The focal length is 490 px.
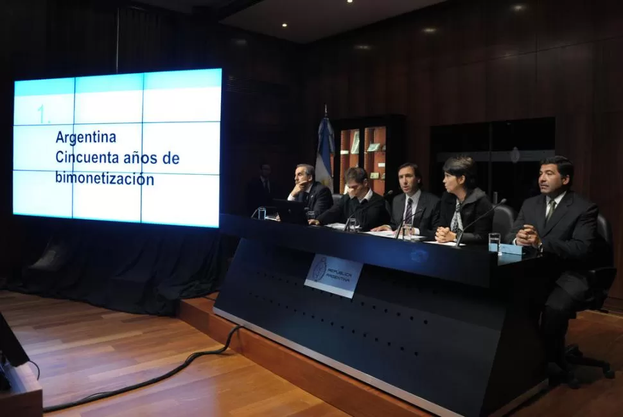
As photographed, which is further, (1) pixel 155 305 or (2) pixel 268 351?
(1) pixel 155 305

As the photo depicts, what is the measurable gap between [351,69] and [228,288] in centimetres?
414

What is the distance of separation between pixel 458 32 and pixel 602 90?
1.73m

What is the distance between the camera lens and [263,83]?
278 inches

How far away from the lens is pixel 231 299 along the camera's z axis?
3564 mm

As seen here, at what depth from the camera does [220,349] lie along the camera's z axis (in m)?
3.37

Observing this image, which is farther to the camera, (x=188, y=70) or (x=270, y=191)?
(x=270, y=191)

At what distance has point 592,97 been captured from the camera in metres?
4.45

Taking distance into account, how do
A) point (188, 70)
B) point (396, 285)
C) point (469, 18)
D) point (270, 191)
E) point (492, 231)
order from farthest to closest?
point (270, 191) → point (469, 18) → point (188, 70) → point (492, 231) → point (396, 285)

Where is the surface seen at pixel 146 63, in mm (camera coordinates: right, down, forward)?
(-1987, -1736, 5914)

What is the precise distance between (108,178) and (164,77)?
106 centimetres

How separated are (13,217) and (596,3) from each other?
5890 millimetres

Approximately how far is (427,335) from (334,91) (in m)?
5.17

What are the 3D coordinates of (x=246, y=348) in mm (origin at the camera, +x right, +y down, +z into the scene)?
(-431, 926, 3258)

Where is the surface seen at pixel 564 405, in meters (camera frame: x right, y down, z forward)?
(1.18, 0.92, 2.30)

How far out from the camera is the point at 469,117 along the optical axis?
5.39 m

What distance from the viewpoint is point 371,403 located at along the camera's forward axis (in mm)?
2346

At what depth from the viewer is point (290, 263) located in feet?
10.4

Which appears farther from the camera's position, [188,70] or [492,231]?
[188,70]

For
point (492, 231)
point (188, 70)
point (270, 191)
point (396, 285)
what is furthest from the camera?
point (270, 191)

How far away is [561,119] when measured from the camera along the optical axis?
15.3ft

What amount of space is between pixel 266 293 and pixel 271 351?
395mm

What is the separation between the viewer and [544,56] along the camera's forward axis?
4.78 m
